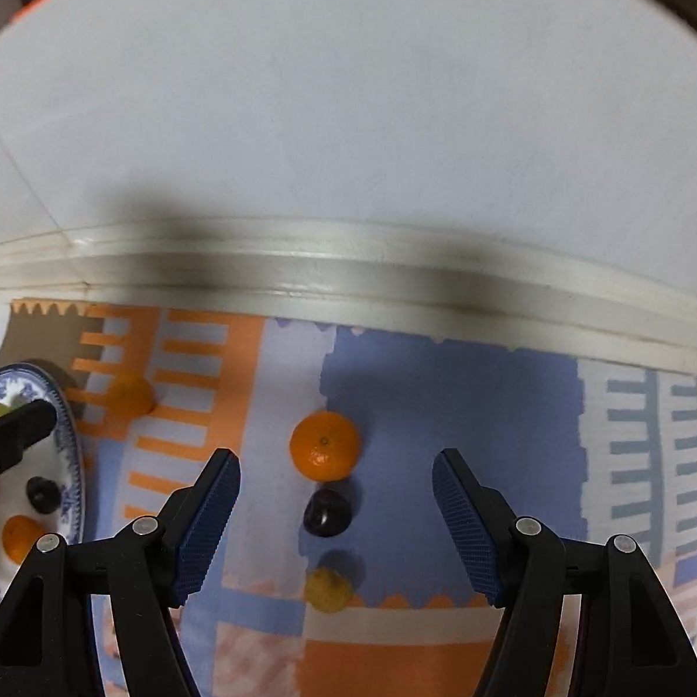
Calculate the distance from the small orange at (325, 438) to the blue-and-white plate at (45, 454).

It's about 22.0 centimeters.

